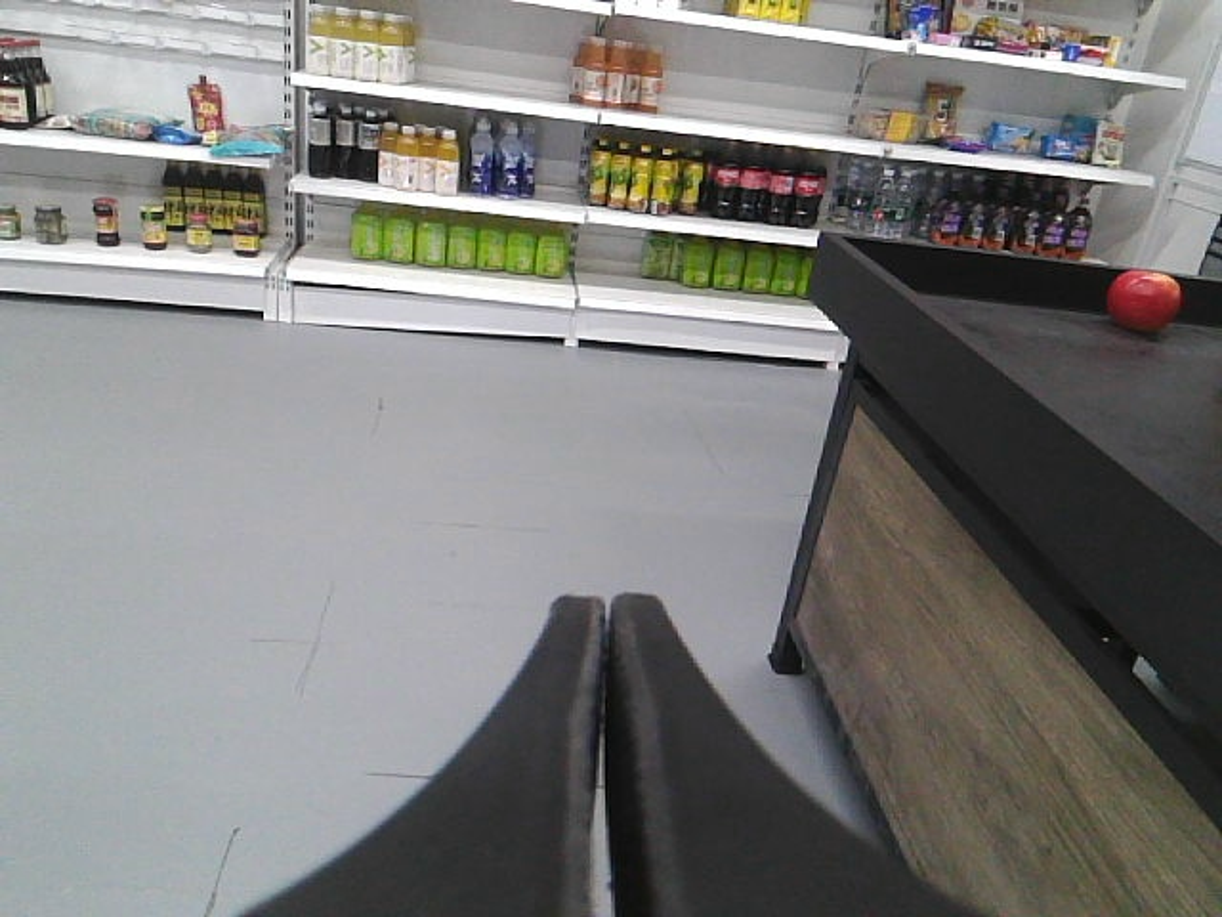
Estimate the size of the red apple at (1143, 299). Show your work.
True span ≈ 8.2 cm
Edge pixels: (1139, 329), (1147, 272)
Apparent span = √((1147 - 1139)² + (329 - 272)²) = 58 px
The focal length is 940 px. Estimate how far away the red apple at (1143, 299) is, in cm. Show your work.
Distance from the camera = focal length · true span / apparent span = 940 · 8.2 / 58 = 132.9 cm
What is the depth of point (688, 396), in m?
2.812
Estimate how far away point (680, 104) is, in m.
3.211
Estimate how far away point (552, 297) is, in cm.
304.5
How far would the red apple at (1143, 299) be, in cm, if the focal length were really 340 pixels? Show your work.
Distance from the camera = focal length · true span / apparent span = 340 · 8.2 / 58 = 48.1 cm
